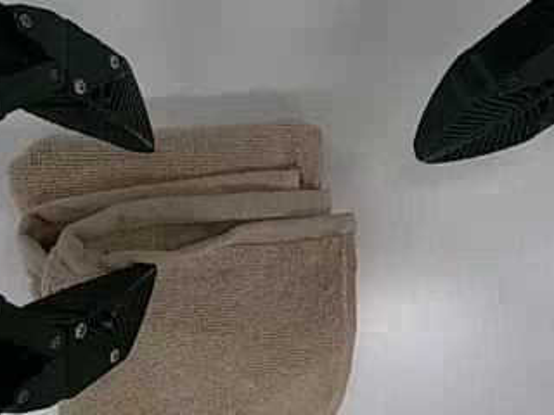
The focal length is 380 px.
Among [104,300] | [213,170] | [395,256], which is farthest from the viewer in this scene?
[395,256]

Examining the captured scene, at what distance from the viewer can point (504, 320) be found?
34.1 cm

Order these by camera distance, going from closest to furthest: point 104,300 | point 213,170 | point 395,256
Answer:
1. point 104,300
2. point 213,170
3. point 395,256

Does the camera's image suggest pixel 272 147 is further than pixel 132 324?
Yes

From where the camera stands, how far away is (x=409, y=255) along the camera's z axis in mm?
294

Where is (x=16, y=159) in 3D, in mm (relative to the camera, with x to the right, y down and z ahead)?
(-145, -27, 212)

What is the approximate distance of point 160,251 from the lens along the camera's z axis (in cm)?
21.6

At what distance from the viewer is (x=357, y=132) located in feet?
0.834

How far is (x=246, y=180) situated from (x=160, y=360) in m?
0.122

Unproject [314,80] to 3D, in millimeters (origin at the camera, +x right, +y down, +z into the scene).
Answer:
(24, -81, 237)

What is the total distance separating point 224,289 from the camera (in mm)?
232

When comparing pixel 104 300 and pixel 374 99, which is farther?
pixel 374 99

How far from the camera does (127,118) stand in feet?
0.516

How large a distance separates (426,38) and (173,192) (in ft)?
0.631

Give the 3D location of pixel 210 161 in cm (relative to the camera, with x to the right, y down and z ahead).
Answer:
(-4.0, -2.8, 22.7)

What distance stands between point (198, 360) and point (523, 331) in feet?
1.015

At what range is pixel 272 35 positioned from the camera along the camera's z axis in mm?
224

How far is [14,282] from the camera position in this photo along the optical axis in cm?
24.1

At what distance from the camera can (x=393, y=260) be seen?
29.2cm

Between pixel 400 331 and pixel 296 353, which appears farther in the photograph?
pixel 400 331

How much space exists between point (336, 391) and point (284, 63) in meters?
0.216

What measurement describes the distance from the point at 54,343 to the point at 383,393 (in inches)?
11.48

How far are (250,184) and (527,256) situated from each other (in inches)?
10.35
